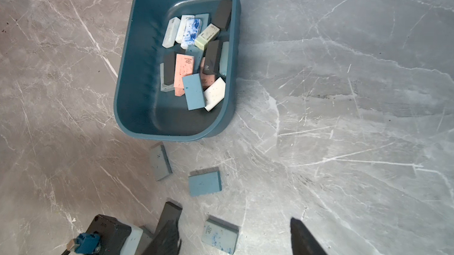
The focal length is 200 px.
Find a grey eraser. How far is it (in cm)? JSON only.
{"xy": [159, 158], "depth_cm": 30.3}
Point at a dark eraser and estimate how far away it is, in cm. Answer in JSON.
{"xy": [221, 19], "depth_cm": 31.7}
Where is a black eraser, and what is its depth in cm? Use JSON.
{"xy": [215, 45], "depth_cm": 28.8}
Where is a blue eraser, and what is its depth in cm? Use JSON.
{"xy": [203, 183], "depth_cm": 27.7}
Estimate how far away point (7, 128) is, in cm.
43.1
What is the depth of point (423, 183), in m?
0.22
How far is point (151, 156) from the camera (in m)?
0.31
